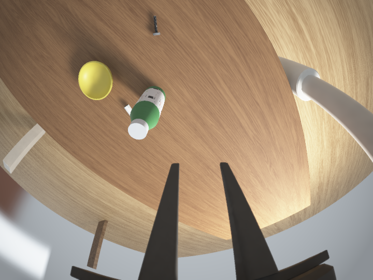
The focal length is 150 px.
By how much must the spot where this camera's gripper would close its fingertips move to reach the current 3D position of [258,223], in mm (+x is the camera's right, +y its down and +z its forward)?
(459, 521, 710)

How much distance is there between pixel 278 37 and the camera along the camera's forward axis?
0.698 m

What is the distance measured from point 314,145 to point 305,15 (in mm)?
1261

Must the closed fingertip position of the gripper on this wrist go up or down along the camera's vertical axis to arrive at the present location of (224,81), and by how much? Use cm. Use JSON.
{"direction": "up", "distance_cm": 14.5}

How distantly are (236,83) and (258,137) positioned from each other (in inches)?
6.99

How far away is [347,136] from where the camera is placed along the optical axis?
114.9 cm

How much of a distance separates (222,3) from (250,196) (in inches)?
26.54

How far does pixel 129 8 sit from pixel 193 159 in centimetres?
42.6

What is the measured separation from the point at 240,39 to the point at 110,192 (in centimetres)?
202.2

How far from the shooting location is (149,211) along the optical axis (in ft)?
6.452

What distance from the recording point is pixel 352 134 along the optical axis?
0.151 metres

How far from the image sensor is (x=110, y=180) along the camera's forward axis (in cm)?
53.4

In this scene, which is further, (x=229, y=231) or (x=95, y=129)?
(x=229, y=231)

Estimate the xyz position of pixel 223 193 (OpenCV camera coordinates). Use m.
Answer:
(0.147, 0.213, 0.572)

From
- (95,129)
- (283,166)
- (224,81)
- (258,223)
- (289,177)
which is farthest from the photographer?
(258,223)

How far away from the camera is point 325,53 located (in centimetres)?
69.0

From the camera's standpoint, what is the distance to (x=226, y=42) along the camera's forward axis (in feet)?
0.858

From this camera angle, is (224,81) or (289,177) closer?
(224,81)

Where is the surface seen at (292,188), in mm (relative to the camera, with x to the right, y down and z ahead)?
(510, 234, 586)

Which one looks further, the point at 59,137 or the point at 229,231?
the point at 229,231

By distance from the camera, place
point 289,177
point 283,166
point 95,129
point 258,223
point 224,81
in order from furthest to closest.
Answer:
point 258,223, point 289,177, point 283,166, point 95,129, point 224,81

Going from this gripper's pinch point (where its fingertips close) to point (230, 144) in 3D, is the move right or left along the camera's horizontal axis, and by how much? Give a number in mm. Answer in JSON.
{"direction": "right", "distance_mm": 116}

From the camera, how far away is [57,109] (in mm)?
345

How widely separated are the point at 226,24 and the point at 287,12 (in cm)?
87.8

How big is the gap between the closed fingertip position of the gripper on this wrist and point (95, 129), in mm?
398

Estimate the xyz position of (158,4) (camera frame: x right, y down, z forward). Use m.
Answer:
(-0.054, -0.262, 0.213)

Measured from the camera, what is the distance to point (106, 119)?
1.216ft
